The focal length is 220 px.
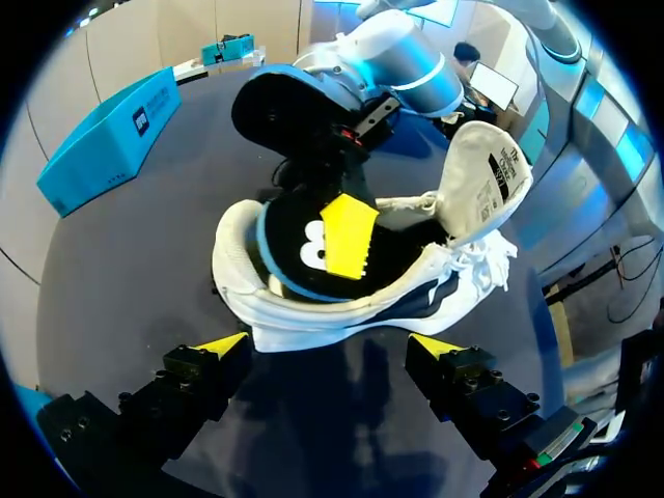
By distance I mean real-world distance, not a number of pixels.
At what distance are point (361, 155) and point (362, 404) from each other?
7.83 inches

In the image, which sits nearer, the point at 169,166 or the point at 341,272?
the point at 341,272

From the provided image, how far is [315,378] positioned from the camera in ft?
0.549

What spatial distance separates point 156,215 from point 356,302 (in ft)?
0.948

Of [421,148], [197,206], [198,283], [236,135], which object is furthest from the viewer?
[421,148]

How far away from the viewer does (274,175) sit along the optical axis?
0.898ft

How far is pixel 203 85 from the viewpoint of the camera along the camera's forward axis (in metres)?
0.494

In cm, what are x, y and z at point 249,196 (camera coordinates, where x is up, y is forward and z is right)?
(7.2, 25.5, -10.1)

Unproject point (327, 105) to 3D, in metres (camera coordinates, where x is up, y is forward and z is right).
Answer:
(0.104, 0.129, -0.002)

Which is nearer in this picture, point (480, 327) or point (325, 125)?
point (325, 125)

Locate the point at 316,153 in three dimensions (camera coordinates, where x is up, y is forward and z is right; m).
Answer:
(0.073, 0.148, -0.010)

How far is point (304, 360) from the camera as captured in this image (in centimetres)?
17.4

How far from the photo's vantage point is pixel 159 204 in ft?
0.779

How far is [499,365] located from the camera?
0.577 feet

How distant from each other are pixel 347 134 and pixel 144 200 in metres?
0.314

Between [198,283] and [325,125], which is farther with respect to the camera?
[198,283]

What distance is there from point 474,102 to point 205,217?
2.320m

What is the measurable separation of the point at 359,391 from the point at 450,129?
2212 mm

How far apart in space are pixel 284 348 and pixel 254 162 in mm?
254

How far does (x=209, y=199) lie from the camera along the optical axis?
247 millimetres

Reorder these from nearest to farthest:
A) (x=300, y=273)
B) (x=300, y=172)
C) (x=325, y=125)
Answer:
1. (x=300, y=273)
2. (x=325, y=125)
3. (x=300, y=172)

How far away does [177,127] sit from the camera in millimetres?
344

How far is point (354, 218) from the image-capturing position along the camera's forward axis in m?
0.107
